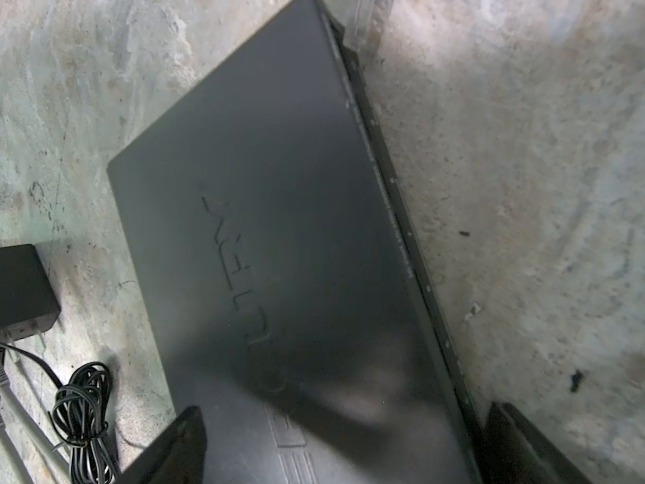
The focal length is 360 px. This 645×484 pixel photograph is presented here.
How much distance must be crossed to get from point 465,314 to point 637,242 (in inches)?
1.63

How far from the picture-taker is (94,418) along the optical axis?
19.1cm

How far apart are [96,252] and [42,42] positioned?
11.5 centimetres

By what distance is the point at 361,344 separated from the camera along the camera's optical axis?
85mm

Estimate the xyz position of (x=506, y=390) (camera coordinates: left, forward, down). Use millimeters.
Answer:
(-49, 93, 36)

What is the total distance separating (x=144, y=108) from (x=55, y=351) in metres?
0.177

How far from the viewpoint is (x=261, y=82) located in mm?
92

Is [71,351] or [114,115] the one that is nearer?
[114,115]

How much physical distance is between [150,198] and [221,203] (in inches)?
1.29

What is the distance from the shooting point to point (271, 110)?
9.1cm

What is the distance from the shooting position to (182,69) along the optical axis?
0.144m

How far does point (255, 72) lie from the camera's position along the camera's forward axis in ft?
0.303

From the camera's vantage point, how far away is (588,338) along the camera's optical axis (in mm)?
81

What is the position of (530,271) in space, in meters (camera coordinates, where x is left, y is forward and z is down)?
(-0.051, 0.086, 0.007)

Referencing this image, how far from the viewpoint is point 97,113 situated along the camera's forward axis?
183mm

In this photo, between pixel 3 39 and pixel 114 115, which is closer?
pixel 114 115

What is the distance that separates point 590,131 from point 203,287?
10.9 centimetres

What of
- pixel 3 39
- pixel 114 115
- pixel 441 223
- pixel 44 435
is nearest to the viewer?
pixel 441 223

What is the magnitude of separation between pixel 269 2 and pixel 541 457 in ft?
0.453

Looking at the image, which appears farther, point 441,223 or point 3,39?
point 3,39

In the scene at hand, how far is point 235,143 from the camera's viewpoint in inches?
3.89

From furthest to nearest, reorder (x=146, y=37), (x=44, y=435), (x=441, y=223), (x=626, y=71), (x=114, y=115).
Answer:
(x=44, y=435)
(x=114, y=115)
(x=146, y=37)
(x=441, y=223)
(x=626, y=71)

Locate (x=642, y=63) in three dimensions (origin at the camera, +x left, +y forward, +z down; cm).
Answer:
(-6.6, 6.8, -3.5)
